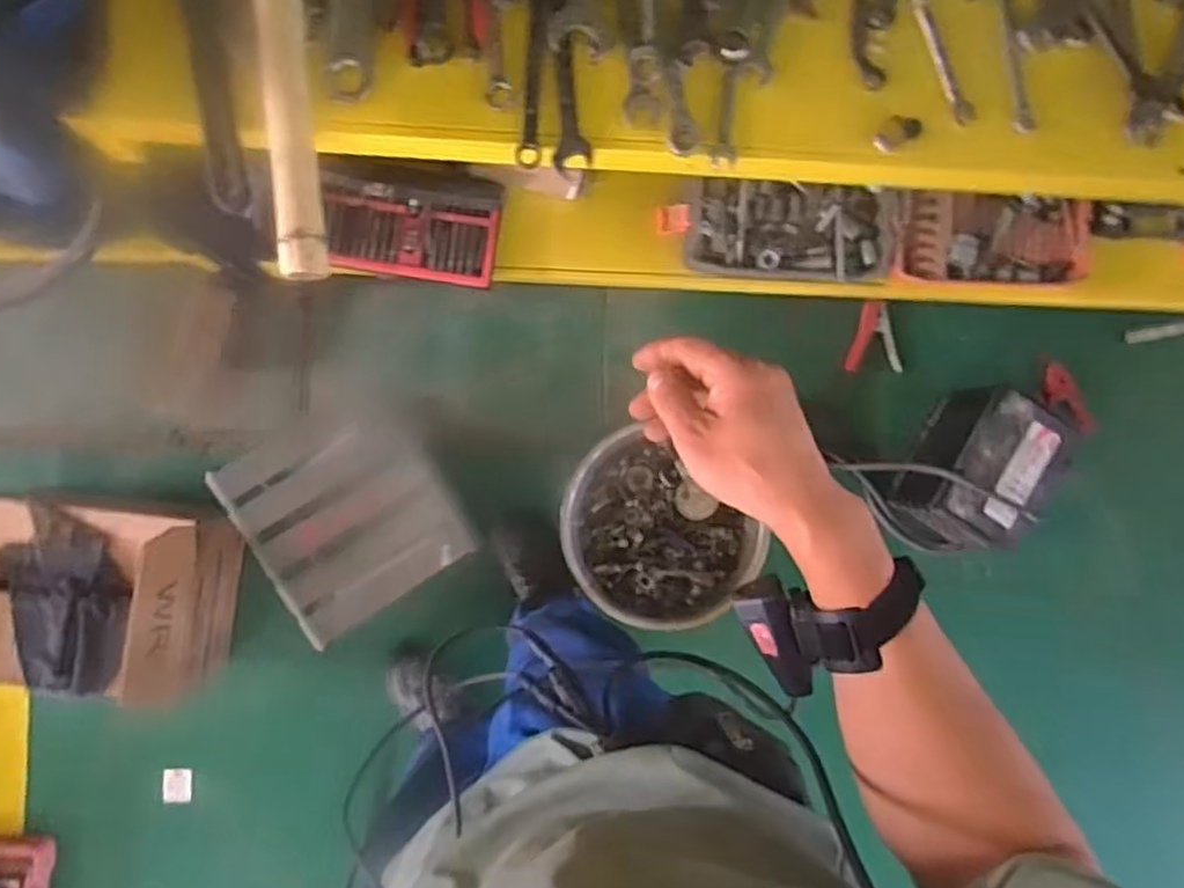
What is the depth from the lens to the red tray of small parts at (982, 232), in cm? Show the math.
Edges: (899, 234), (1088, 245)
Actual size across the line of sight ≈ 29.7 cm
Size in pixels = sqrt((1088 - 899)^2 + (245 - 234)^2) = 189 px
Focal length ≈ 790 px
Distance = focal length * actual size / size in pixels = 790 * 29.7 / 189 = 124.1 cm
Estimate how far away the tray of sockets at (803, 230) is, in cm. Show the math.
Edges: (688, 223), (895, 236)
Actual size across the line of sight ≈ 31.9 cm
Size in pixels = sqrt((895 - 688)^2 + (236 - 223)^2) = 207 px
Distance = focal length * actual size / size in pixels = 790 * 31.9 / 207 = 121.7 cm
